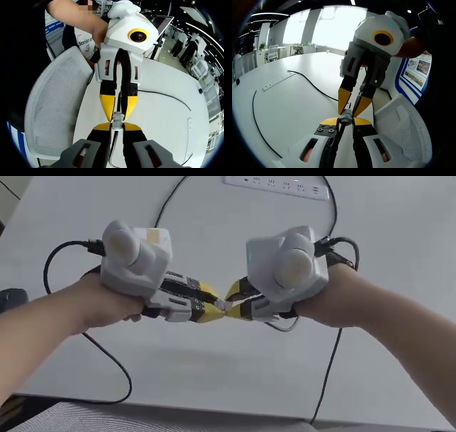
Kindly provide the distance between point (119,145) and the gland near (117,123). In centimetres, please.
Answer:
16.2cm
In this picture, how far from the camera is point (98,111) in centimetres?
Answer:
25.2cm
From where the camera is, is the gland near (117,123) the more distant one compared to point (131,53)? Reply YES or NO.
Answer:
NO
